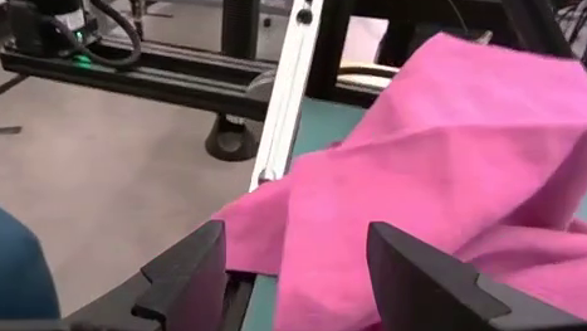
distance camera the surface at (445,261)
The camera is 81 mm from the surface at (445,261).
In this picture, how far from the camera is the surface at (220,248)?
Estimated at 93 mm.
When you look at this photo, can you tell me which of the two, the surface at (137,306) or the surface at (113,212), is positioned farther away from the camera that took it?
I think the surface at (113,212).
How far does the surface at (475,305) lie from the point of view of this shot?
65 mm from the camera.
Please tell me the depth of the surface at (405,325) as seen from the camera.
The surface at (405,325) sits about 84 mm away.
Find the distance between the surface at (81,285) and the camera.
About 986 mm from the camera.
In three-dimensional space, how far apart are the surface at (475,305) and the surface at (405,325)?
23 mm or so.
